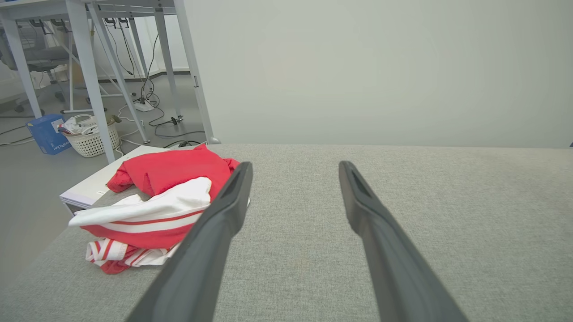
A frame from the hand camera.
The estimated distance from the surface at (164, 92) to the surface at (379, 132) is 220.8 centimetres.
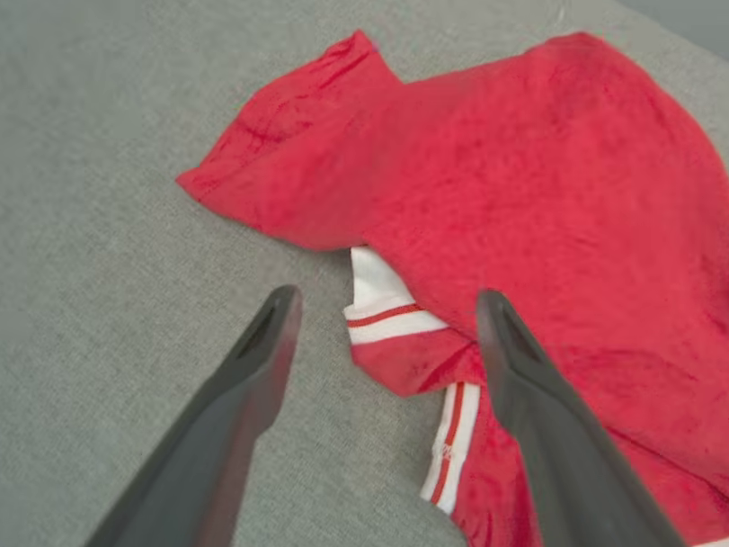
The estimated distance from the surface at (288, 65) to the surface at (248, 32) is 3.6 centimetres.
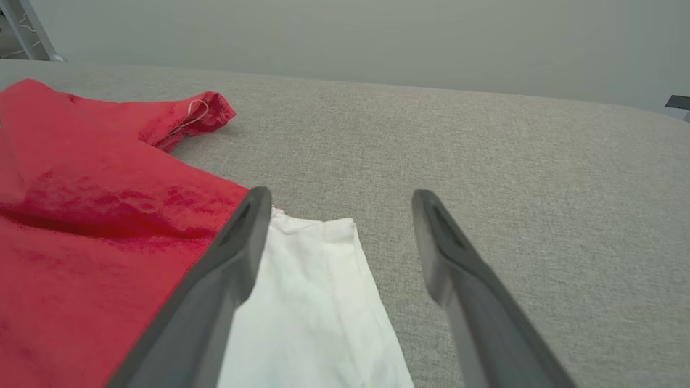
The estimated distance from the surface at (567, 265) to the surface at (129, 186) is 25.0 centimetres.
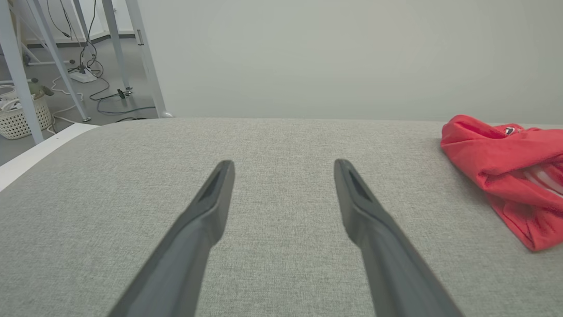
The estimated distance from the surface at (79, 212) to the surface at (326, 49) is 52.3 centimetres.
